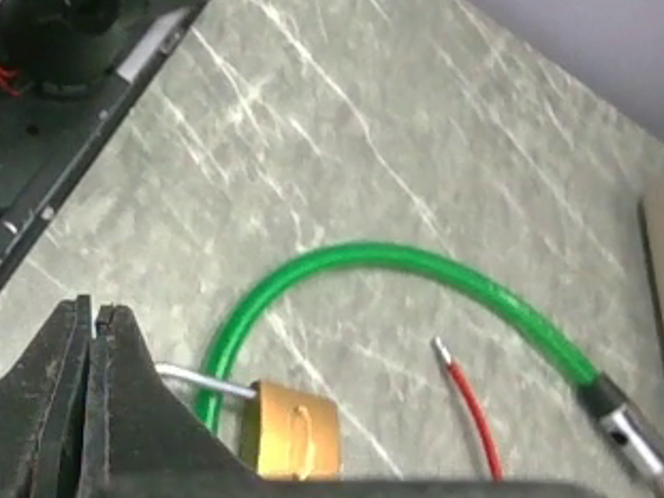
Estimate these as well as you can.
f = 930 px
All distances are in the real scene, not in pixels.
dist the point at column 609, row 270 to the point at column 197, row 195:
28.3cm.
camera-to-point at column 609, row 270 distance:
63.4cm.
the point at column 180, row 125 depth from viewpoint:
50.6cm.
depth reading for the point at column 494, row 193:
60.9cm.
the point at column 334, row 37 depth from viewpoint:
59.6cm.
